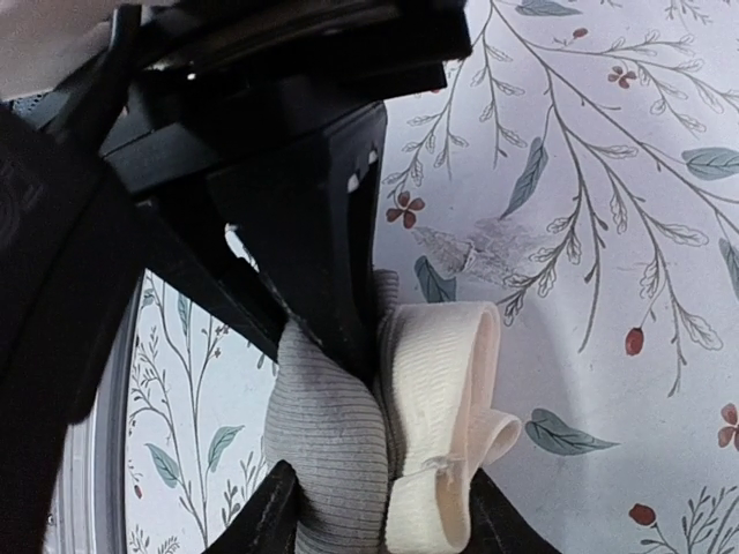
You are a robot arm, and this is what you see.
Tell me the distance between the camera and pixel (529, 314). (in cm) Round it.
approx. 11 centimeters

distance pixel (398, 231) and pixel (529, 314)
(in cm) Round it.
approx. 6 centimeters

Report the depth value at pixel (520, 275). (in cm) Round it.
approx. 12 centimeters

